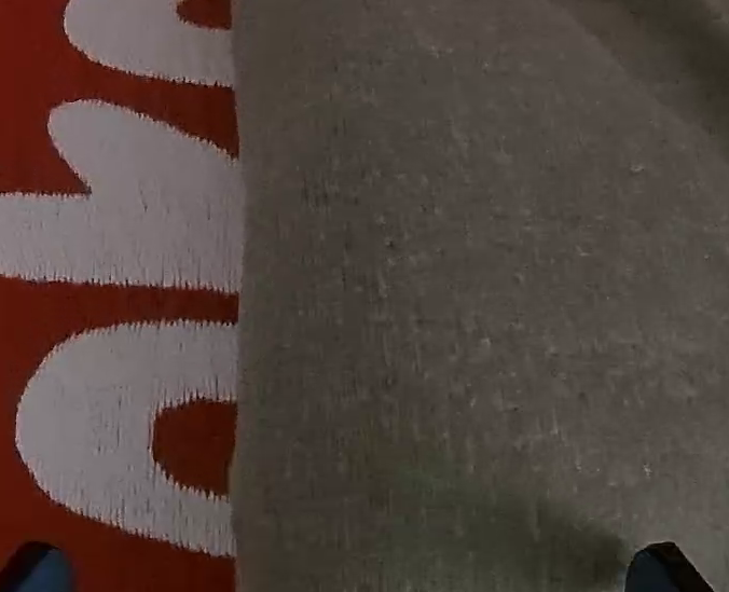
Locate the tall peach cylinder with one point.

I don't see the tall peach cylinder anywhere in the frame.

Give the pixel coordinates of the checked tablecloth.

I don't see any checked tablecloth in this image.

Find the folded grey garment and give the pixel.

(x=559, y=319)

